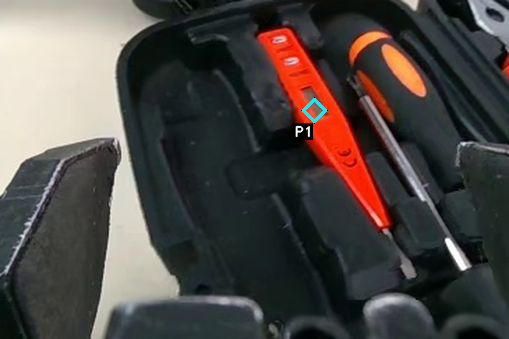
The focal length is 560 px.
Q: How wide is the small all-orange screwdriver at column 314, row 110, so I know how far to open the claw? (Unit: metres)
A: The small all-orange screwdriver at column 314, row 110: about 0.019m.
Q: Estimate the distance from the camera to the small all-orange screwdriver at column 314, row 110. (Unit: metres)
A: Its depth is about 0.225m.
